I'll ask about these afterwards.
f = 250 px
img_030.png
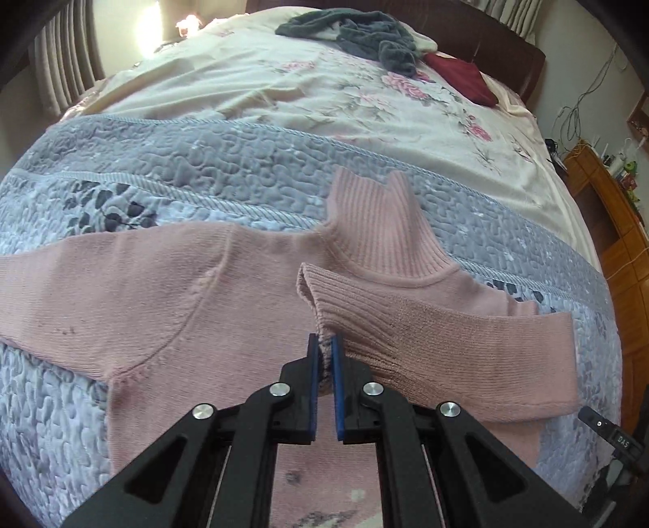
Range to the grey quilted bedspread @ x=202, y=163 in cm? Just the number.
26.3
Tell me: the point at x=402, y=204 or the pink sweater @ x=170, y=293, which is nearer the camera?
pink sweater @ x=170, y=293
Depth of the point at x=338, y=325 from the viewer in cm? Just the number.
13.1
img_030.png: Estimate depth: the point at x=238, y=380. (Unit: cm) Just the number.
17.3
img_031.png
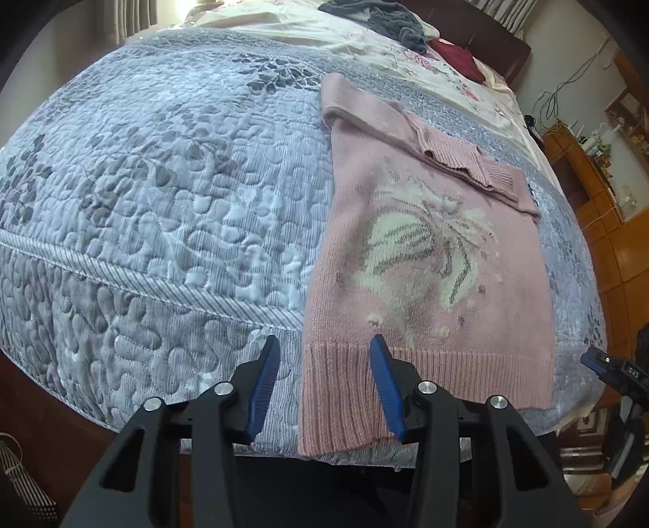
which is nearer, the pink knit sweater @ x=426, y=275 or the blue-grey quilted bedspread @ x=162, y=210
blue-grey quilted bedspread
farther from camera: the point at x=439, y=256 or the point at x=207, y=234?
point at x=439, y=256
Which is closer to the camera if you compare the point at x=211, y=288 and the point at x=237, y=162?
point at x=211, y=288
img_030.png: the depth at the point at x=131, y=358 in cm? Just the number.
15.2
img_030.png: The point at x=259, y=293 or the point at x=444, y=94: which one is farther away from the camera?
point at x=444, y=94
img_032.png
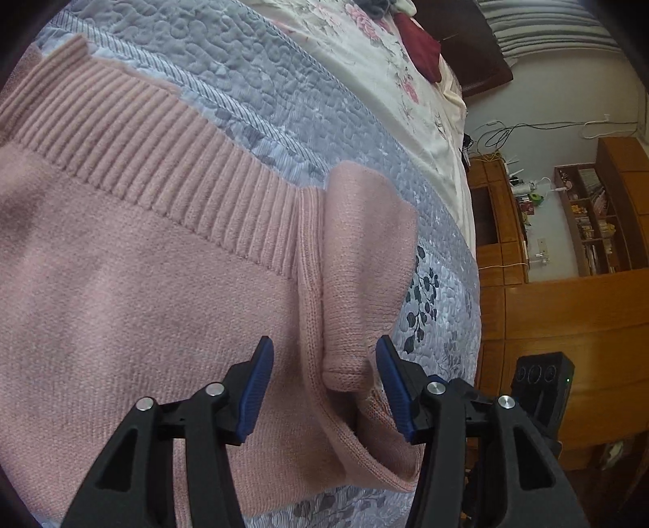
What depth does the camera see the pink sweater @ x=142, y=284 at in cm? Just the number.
9.5
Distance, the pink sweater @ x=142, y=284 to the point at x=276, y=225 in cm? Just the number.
9.4
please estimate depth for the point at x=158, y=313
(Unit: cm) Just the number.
10.0
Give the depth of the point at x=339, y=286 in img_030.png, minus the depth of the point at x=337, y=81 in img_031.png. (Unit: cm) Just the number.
-18.1
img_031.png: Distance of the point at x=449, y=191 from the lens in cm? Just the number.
32.6
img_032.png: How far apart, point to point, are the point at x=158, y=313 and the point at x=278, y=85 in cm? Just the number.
26.0
